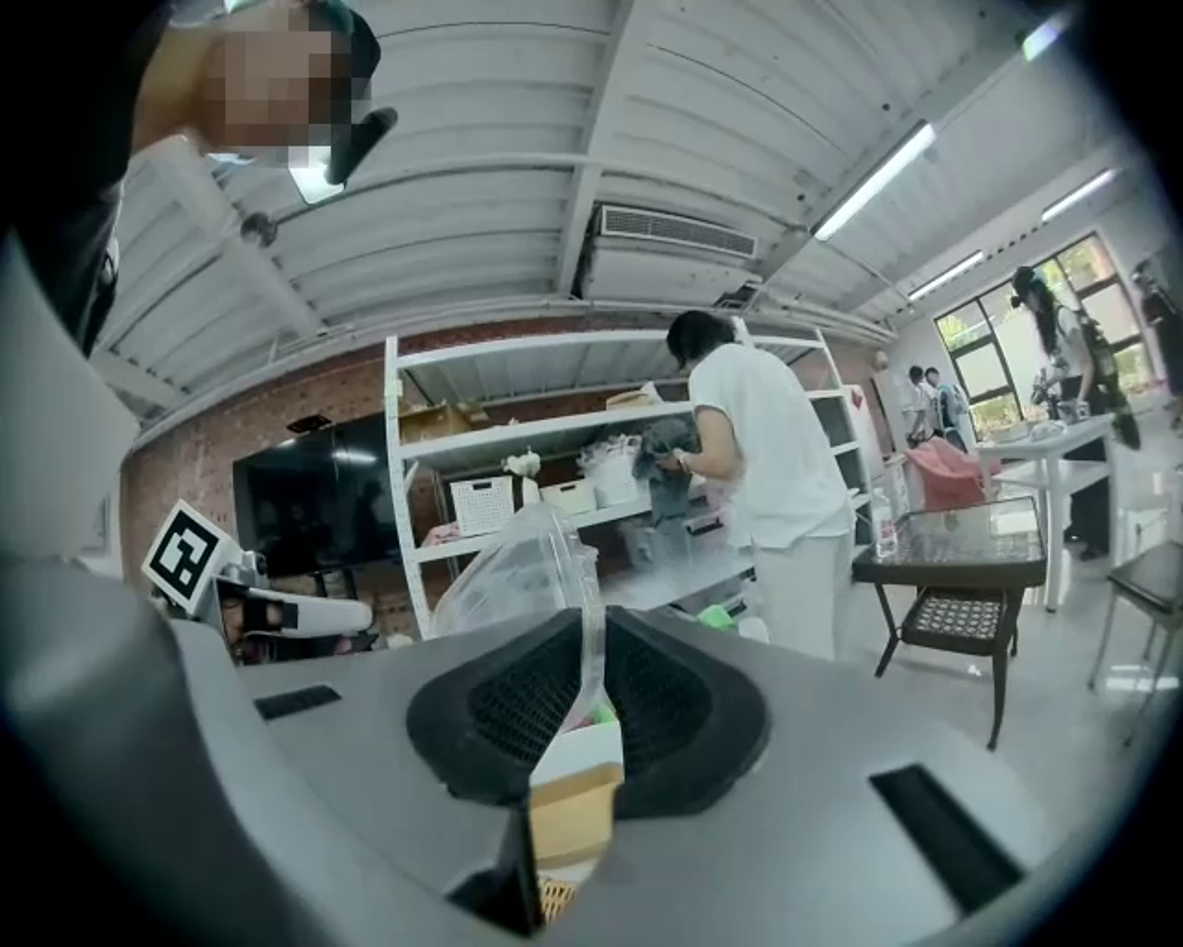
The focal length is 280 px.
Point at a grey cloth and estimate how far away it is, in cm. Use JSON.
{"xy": [662, 435], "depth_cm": 101.6}
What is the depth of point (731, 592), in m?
1.353
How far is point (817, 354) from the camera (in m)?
1.894
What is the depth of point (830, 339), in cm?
302.0
